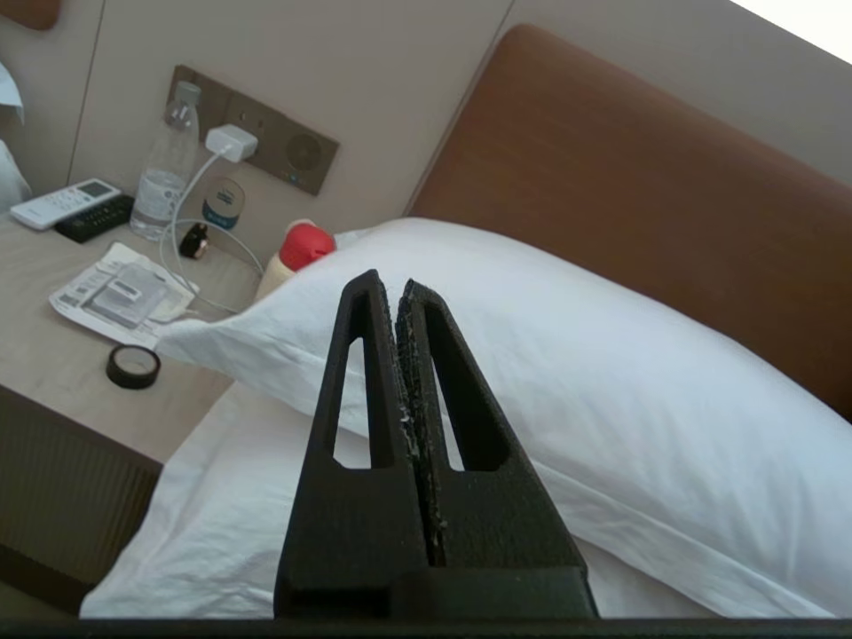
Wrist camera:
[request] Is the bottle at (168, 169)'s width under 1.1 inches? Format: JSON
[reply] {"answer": false}
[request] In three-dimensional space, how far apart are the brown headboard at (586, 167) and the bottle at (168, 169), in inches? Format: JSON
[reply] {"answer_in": 24.7}
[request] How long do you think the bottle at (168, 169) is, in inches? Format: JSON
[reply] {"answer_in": 9.8}
